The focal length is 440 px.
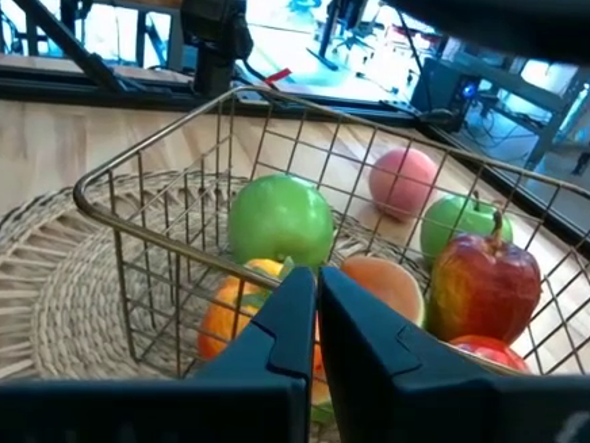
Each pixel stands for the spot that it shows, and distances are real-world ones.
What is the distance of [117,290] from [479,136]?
3894 millimetres

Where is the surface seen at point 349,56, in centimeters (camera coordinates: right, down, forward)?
(57.9, -176.0, 472.8)

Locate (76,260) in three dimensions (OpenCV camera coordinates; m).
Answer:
(-0.165, 0.029, 0.329)

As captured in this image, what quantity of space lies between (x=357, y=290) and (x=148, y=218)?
340 mm

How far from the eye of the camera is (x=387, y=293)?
288 millimetres

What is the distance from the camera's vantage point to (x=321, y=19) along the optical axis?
4.46 metres

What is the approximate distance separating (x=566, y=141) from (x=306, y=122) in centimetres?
355.6

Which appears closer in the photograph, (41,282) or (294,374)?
(294,374)

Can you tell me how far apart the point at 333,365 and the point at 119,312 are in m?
0.25

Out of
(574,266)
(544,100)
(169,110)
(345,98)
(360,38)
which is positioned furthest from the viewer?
(360,38)

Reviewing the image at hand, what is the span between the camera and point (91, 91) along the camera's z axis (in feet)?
1.85

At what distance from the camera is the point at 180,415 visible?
0.116 ft

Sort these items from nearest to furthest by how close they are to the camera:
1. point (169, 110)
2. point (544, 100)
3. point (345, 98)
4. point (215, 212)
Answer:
point (215, 212)
point (169, 110)
point (345, 98)
point (544, 100)

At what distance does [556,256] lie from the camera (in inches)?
20.50

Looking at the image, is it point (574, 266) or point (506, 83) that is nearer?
point (574, 266)

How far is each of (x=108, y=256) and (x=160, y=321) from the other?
7.8 cm

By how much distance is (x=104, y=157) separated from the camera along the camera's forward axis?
1.560 feet

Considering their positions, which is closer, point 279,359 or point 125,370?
point 279,359

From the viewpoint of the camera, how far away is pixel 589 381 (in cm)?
3.7

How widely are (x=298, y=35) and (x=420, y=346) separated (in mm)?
4752

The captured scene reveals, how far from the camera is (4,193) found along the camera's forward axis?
383 millimetres

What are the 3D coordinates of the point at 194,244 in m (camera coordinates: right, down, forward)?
(-0.087, 0.020, 0.382)

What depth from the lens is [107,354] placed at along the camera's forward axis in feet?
0.89
